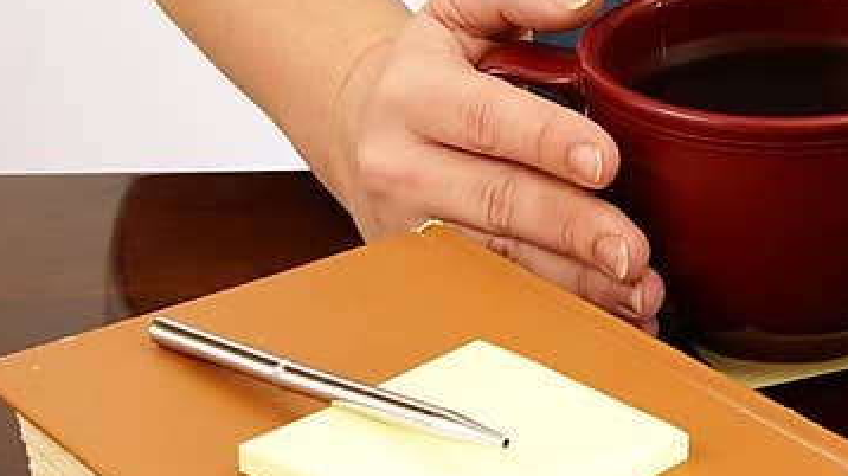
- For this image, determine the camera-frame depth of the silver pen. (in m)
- 0.889 metres.
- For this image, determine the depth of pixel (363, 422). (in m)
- 0.873 metres.
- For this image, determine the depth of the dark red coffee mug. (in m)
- 0.956 metres.
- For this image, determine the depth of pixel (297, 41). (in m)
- 1.142 metres.
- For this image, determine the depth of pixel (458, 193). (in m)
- 1.016 metres.
